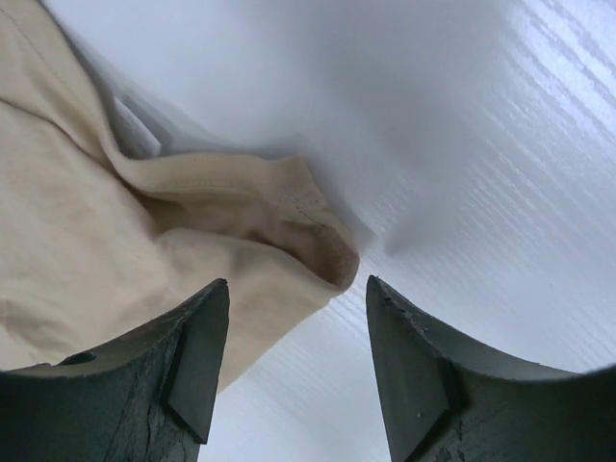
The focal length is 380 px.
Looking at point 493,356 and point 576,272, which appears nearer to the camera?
point 493,356

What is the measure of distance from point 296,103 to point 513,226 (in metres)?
0.095

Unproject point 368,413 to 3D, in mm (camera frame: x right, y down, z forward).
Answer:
(33, 99, 207)

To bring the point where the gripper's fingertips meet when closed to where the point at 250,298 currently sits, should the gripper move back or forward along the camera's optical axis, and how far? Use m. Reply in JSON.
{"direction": "forward", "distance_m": 0.035}

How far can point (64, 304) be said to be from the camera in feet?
0.858

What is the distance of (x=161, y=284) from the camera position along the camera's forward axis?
0.214 m

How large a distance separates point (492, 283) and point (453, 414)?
0.332 feet

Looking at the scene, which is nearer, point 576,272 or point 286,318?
point 576,272

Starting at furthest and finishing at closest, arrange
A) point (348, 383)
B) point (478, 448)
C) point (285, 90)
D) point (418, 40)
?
point (348, 383), point (285, 90), point (418, 40), point (478, 448)

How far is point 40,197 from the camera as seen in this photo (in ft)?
0.723

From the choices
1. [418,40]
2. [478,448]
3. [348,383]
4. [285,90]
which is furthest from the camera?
[348,383]

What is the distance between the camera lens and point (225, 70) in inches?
6.02

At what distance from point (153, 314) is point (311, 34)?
0.182 m

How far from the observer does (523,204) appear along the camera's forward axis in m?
0.135

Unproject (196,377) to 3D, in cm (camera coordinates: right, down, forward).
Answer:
(-3.0, 3.8, 10.0)

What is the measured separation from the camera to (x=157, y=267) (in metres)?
0.204

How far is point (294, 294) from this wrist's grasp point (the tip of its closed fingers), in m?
0.026

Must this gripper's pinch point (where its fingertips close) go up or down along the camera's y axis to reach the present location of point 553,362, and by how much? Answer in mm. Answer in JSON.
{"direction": "down", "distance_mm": 34}

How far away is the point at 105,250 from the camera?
0.219 meters

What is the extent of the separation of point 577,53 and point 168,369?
0.142 m

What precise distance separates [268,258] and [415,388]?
0.097 meters

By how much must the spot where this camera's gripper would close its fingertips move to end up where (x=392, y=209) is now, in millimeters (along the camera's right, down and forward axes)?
(38, -30, 4)

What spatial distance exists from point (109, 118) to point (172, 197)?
1.91 inches

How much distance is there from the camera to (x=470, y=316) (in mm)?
161

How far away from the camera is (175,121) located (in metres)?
0.171

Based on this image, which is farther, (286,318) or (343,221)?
(286,318)

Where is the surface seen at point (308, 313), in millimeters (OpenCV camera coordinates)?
(0, 37, 179)
